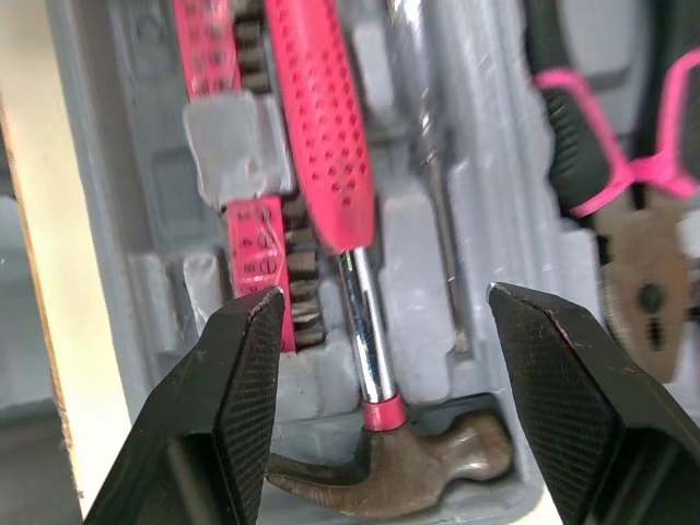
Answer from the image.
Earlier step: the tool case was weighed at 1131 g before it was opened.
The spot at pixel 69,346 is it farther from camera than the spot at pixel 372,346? Yes
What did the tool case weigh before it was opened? 1131 g
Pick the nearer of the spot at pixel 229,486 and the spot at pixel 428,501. The spot at pixel 229,486
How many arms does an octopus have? An octopus has eight arms.
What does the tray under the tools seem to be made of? Grey moulded plastic
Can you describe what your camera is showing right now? Two black gripper fingers are over a grey tool tray holding a pink-handled hammer, a row of bits, a thin metal shaft tool and pliers with pink and black handles.
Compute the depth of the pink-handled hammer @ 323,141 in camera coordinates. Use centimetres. Around 12.6 centimetres
